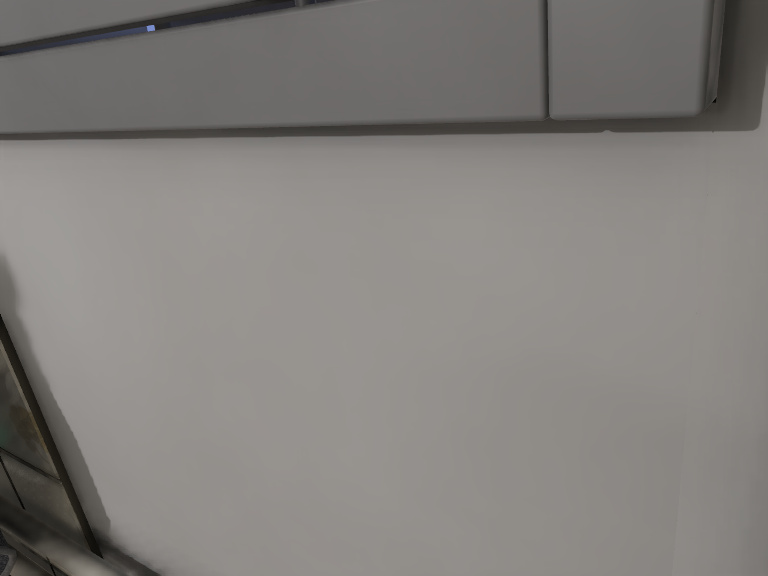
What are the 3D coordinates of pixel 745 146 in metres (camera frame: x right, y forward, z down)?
(0.088, 0.147, -0.034)

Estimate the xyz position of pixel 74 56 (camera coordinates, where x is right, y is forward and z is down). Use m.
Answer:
(-0.125, 0.245, -0.094)

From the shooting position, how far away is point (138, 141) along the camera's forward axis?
27.7cm

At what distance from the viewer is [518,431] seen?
0.223 meters

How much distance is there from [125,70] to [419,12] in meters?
0.131

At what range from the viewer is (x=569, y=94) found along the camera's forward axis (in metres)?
0.146

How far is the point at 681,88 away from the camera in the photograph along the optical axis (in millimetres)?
132

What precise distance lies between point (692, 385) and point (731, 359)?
1.4cm

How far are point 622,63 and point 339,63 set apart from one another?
80 millimetres

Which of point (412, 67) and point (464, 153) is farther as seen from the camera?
point (464, 153)

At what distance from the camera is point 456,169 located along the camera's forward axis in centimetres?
19.3

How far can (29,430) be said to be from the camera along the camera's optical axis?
49.5 centimetres

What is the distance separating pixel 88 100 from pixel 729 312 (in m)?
0.248

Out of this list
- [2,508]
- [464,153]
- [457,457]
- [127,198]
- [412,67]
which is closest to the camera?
[412,67]

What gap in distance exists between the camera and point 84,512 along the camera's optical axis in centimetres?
52.7

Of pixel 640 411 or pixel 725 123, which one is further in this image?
pixel 640 411

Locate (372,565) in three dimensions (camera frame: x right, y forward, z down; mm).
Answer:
(-6, 312, 143)

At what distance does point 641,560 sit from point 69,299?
0.343 metres

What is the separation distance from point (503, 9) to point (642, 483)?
15.5 cm

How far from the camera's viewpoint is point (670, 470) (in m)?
0.195

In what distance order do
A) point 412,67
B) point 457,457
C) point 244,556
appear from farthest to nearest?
1. point 244,556
2. point 457,457
3. point 412,67

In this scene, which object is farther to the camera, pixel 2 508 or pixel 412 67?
pixel 2 508

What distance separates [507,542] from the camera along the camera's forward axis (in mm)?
250
